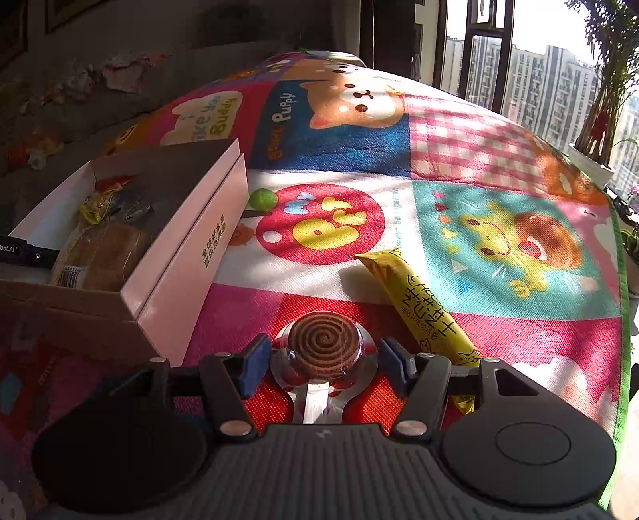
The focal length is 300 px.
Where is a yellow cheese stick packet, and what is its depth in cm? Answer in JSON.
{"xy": [433, 327], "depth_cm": 15.7}
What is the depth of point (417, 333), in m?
0.162
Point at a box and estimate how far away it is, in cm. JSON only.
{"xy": [136, 324], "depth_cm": 11.3}
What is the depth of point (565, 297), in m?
0.191
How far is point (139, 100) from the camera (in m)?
1.057
